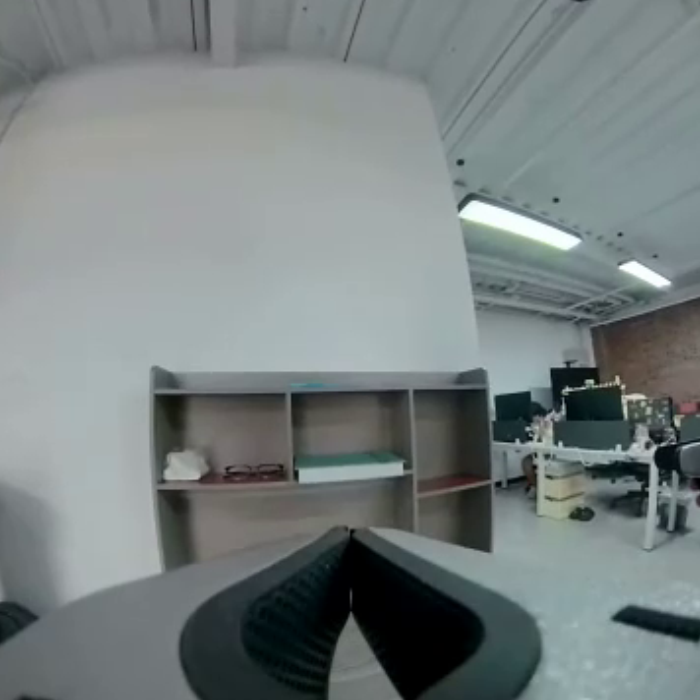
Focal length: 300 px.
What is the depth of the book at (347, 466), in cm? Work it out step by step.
True size ~ 24.1 cm
Edges: (295, 470), (403, 463)
Size in pixels = sqrt((403 - 295)**2 + (470 - 463)**2) = 108 px
Distance from the camera = focal length * true size / size in pixels = 300 * 24.1 / 108 = 66.9 cm
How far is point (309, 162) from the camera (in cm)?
87.2
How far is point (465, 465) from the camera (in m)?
0.88
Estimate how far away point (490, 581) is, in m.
0.06
